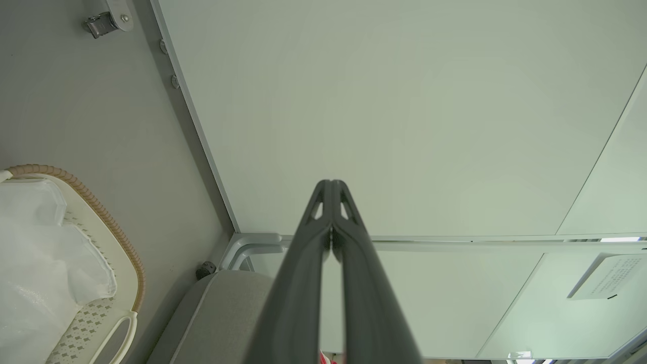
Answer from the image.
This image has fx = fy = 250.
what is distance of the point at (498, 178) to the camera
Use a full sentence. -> The point at (498, 178) is at a depth of 26.7 inches.
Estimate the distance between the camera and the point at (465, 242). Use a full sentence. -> Relative to the camera, the point at (465, 242) sits at a depth of 30.8 inches.
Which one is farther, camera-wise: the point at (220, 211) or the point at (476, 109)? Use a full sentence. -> Ranking the point at (220, 211) and the point at (476, 109) by depth, the farther comes out as the point at (220, 211).
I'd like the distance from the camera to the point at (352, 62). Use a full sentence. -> The camera sees the point at (352, 62) at a depth of 22.8 inches.
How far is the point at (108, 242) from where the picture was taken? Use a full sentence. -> Seen from the camera, the point at (108, 242) lies at a depth of 14.1 inches.
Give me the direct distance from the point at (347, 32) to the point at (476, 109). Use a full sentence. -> In the real scene, the point at (347, 32) and the point at (476, 109) are separated by 14.4 inches, point to point.
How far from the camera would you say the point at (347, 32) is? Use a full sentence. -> The estimated depth of the point at (347, 32) from the camera is 21.5 inches.
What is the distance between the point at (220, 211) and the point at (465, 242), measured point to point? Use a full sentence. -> The distance of the point at (220, 211) from the point at (465, 242) is about 32.6 inches.
